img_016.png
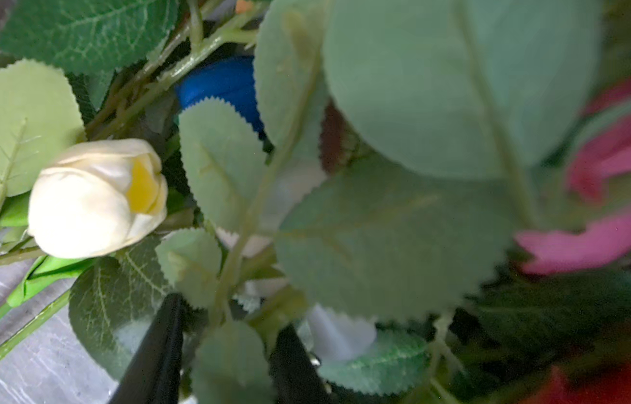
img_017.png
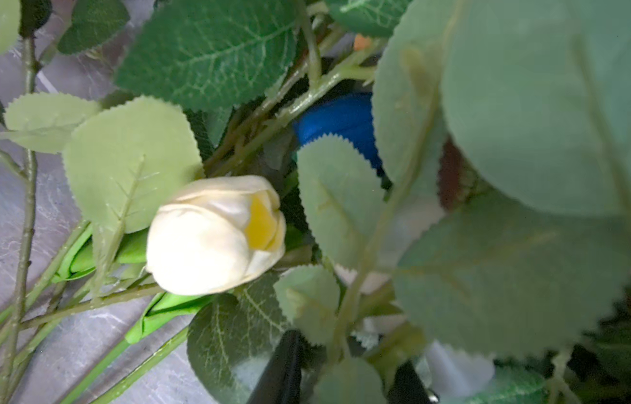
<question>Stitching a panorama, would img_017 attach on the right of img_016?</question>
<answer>no</answer>
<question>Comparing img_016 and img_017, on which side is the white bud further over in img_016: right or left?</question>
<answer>left</answer>
